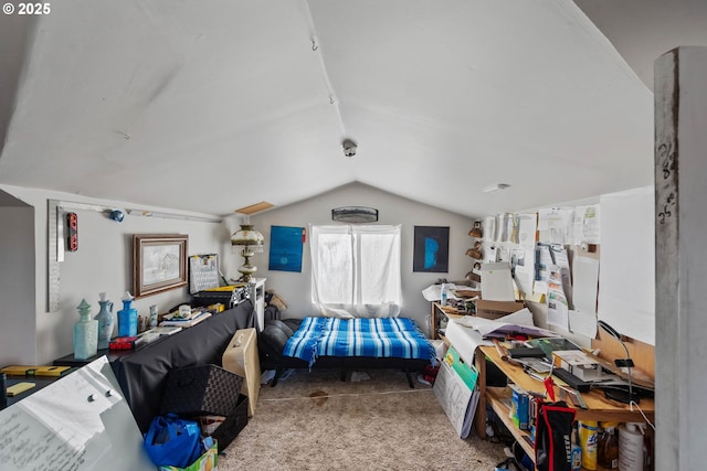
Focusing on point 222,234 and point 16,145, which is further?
point 222,234

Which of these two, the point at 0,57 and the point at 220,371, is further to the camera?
the point at 220,371

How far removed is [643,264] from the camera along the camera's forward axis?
155cm

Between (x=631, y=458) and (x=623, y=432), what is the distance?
0.09m

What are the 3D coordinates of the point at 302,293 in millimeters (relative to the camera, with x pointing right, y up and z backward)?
(-707, -806, -4242)

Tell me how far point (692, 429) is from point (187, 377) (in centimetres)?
220

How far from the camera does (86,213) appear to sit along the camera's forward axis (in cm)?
182

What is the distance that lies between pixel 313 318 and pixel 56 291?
107 inches

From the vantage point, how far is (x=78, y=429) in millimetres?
1366

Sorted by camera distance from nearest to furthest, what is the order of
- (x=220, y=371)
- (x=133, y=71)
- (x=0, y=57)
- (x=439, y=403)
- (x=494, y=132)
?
(x=0, y=57)
(x=133, y=71)
(x=494, y=132)
(x=220, y=371)
(x=439, y=403)

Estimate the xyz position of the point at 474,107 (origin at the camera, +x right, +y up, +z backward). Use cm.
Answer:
(50, 53, -128)

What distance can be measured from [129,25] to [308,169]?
6.70ft

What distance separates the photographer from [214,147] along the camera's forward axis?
172 centimetres

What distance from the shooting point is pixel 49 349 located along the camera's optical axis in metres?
1.59

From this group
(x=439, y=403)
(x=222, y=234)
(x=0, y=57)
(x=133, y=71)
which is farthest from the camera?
(x=222, y=234)

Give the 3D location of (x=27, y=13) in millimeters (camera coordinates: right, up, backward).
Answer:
(-726, 494, -685)

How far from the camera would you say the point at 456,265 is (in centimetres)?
416

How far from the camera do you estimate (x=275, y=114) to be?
5.30 feet

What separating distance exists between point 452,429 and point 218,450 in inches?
64.3

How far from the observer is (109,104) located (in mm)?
1056

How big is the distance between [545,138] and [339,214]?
9.62ft

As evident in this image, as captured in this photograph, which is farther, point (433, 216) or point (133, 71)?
point (433, 216)

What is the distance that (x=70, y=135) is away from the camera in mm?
1152
